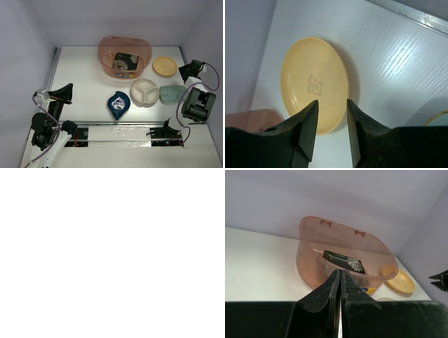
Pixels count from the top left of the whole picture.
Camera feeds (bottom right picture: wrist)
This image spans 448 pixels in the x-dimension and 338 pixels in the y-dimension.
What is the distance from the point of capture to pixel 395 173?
2.491 feet

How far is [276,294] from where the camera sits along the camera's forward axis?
1.747 ft

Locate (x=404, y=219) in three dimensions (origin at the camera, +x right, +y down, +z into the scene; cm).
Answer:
(39.4, -19.5, 96.0)

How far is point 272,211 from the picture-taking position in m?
0.71

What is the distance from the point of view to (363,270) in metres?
0.77

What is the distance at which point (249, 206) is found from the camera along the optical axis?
0.67 metres

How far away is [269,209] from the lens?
2.288ft

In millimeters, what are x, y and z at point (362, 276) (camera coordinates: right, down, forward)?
(82, 70, 528)

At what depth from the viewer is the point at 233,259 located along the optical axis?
0.57 meters

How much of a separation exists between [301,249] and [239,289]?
0.21 metres

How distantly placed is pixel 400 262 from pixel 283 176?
0.84 meters

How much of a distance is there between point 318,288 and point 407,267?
3.499 ft

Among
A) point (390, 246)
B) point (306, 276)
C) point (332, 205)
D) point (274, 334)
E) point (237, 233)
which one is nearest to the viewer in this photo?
point (274, 334)

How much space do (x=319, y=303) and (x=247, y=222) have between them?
73.5 centimetres

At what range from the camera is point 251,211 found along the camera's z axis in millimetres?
683

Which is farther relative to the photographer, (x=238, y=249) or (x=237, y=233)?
(x=237, y=233)

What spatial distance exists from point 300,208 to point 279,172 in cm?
15.9

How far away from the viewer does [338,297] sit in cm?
9.2

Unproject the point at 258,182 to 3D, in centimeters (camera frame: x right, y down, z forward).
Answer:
(-27.8, -25.8, 62.6)

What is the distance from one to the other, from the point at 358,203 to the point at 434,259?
52.6 centimetres

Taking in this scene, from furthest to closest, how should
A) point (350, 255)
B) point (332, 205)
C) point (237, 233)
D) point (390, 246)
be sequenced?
1. point (390, 246)
2. point (350, 255)
3. point (332, 205)
4. point (237, 233)

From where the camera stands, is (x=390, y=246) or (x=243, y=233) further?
(x=390, y=246)

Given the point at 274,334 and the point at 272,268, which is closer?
the point at 274,334
